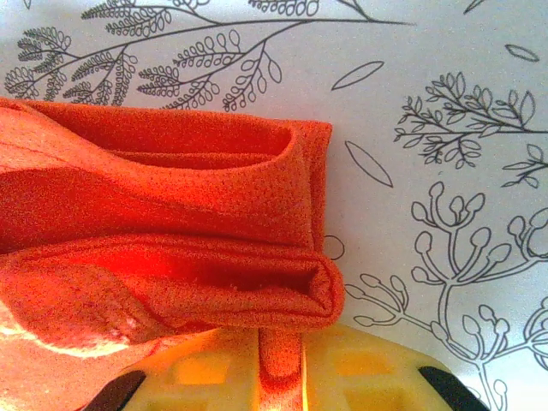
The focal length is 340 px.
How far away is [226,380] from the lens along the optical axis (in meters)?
0.061

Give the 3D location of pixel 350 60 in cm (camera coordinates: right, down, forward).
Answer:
(1.5, -2.9, 6.7)

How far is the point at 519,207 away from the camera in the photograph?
2.61 inches

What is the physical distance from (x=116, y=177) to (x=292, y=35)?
48 mm

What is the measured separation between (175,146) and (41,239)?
0.040 m

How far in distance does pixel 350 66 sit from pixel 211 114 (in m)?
0.032

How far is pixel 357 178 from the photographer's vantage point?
2.95 inches

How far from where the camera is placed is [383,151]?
0.071m

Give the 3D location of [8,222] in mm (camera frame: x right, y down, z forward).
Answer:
(-63, 4, 78)

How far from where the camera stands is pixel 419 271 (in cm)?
7.8

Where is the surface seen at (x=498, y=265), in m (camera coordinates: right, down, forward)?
(0.048, 0.013, 0.072)

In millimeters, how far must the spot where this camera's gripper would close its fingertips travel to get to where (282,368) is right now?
11

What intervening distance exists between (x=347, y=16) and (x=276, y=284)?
0.059m

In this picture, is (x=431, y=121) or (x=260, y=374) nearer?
(x=431, y=121)

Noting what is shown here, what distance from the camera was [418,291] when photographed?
0.261ft

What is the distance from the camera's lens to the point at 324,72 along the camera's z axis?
0.228ft

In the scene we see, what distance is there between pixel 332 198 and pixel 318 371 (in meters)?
0.037

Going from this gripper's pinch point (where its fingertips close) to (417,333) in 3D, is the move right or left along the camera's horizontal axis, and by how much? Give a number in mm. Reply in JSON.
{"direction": "right", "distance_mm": 34}

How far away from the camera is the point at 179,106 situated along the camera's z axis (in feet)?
0.272

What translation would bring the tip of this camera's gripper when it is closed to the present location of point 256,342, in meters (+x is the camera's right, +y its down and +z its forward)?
(-0.006, -0.005, -0.018)

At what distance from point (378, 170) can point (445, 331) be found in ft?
0.143

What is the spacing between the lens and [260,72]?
0.074m
